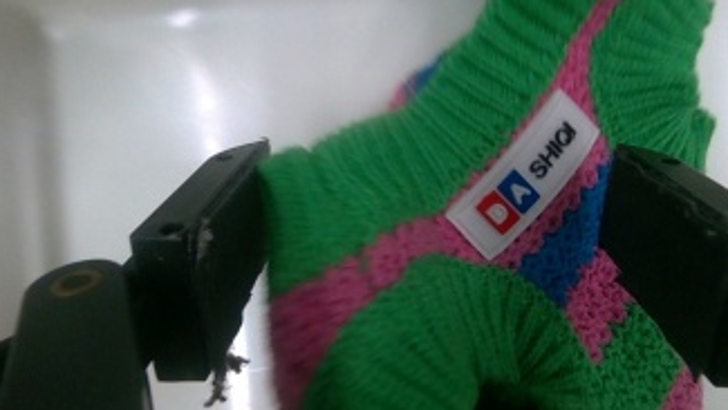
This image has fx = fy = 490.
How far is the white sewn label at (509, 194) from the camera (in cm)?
9.5
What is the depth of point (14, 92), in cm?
13.6
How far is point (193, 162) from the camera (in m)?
0.143
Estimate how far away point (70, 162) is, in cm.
14.1
